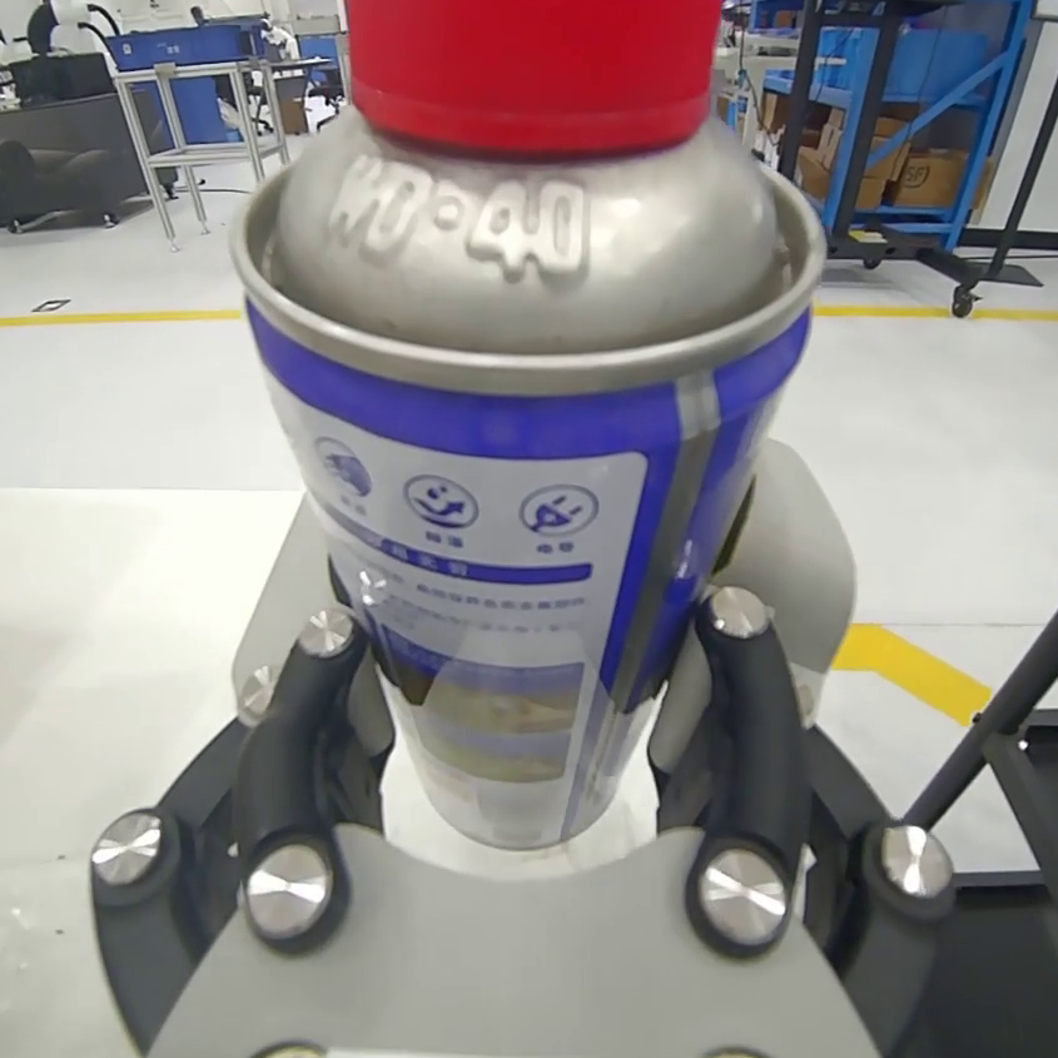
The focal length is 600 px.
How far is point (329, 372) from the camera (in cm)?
5.4
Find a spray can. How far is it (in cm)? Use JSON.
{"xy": [530, 292], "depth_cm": 5.1}
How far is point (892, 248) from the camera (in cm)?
246.8
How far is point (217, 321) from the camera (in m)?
2.306
